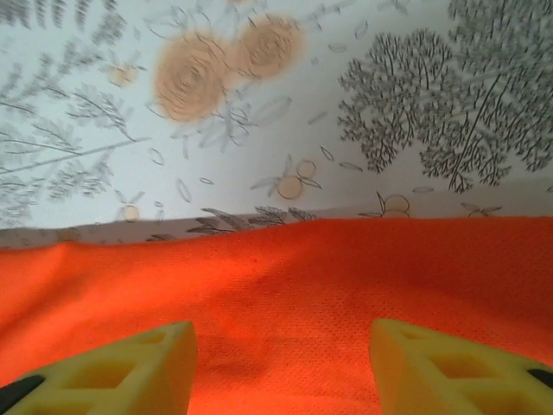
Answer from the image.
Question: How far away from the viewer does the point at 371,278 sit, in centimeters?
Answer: 12.8 centimeters

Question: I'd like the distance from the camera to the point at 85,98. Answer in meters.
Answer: 0.192 meters

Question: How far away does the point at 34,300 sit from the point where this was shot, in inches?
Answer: 7.1 inches

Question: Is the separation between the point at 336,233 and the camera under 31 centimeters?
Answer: Yes

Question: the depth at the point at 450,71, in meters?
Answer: 0.135 meters

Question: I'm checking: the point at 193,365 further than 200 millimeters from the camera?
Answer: No

